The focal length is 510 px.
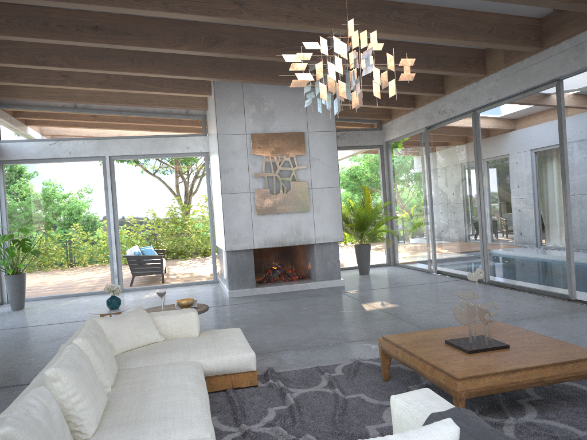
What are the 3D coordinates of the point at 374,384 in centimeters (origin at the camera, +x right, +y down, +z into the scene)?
(60, 123, 378)

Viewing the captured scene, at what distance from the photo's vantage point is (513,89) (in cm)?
690

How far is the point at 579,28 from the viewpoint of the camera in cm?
571

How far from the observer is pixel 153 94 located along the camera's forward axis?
31.5 ft

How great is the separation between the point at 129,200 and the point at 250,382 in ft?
23.0

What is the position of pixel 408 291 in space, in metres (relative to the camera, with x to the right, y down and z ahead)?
(1.76, 1.09, 7.79)

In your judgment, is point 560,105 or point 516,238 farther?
point 516,238

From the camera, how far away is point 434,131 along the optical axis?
367 inches

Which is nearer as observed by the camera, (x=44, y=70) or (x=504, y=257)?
(x=504, y=257)

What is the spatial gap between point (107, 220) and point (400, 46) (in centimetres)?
635

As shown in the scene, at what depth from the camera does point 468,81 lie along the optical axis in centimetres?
789

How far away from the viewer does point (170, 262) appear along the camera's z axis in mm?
10240

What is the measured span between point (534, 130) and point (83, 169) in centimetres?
792

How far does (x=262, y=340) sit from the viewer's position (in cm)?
540

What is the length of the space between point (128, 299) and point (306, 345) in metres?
4.89

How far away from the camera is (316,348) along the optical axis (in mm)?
4935

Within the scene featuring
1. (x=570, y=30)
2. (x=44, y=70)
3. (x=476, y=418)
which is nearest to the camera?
(x=476, y=418)

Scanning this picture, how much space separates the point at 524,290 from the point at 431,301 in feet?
4.57

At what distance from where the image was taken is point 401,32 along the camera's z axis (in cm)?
586

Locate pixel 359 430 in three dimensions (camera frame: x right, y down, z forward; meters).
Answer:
(0.39, 1.25, 3.02)

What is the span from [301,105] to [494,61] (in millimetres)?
3087

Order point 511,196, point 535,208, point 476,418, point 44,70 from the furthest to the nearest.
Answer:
point 44,70, point 511,196, point 535,208, point 476,418

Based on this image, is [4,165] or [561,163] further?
[4,165]
